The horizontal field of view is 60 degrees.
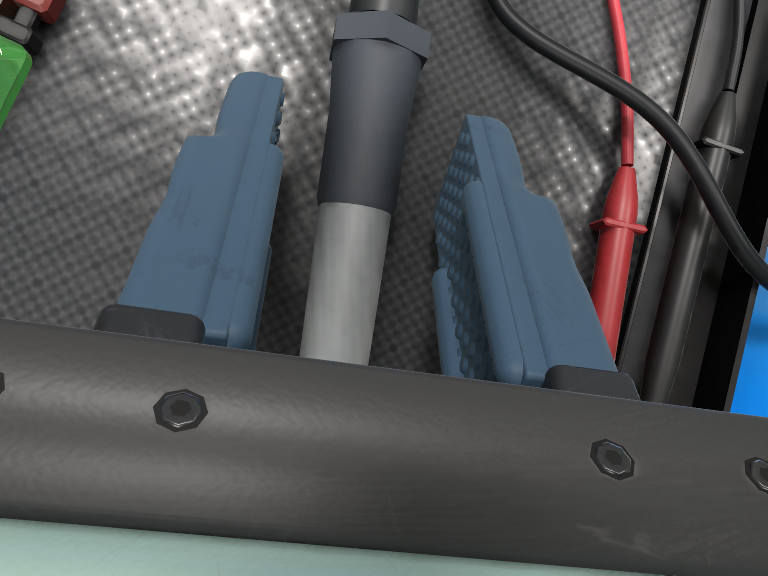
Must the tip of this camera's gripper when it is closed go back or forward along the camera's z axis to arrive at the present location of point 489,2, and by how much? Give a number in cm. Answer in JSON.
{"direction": "forward", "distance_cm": 2.0}

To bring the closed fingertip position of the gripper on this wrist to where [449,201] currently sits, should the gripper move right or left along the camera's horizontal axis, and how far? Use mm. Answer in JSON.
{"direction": "right", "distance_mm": 19}

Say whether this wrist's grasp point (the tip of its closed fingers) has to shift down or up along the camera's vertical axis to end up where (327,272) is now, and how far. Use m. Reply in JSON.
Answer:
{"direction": "down", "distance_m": 0.028}

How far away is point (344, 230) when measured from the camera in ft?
0.484

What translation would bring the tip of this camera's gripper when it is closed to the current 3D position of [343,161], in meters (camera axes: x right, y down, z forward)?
(-0.005, 0.003, -0.002)

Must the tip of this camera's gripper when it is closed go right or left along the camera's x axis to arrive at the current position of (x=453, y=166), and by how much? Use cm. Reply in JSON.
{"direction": "right", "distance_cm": 2.0}

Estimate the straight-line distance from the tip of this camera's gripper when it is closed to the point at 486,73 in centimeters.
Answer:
4.7

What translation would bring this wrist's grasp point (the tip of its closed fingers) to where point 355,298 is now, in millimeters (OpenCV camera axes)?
(-2, 34, -3)

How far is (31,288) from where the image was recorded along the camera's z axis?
6.06 inches

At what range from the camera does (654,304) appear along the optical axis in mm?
177

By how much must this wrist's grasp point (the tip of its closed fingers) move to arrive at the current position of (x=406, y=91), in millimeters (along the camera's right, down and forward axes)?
(10, -14, 2)

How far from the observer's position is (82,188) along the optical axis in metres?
0.157

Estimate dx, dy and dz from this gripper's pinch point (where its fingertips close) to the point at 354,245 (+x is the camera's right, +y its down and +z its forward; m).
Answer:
(-0.002, 0.022, -0.003)

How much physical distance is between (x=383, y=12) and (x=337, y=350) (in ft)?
0.249

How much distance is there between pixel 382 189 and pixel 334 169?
0.012 m

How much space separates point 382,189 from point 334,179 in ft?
0.036

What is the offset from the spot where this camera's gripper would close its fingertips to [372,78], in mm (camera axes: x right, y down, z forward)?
(2, -16, -2)

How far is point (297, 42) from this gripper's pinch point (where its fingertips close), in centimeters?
3.9

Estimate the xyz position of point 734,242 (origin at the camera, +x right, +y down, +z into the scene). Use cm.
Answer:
(8.6, -1.1, 16.1)

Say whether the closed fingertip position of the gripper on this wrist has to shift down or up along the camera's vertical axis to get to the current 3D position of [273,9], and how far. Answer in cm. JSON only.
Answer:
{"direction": "up", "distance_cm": 3.9}
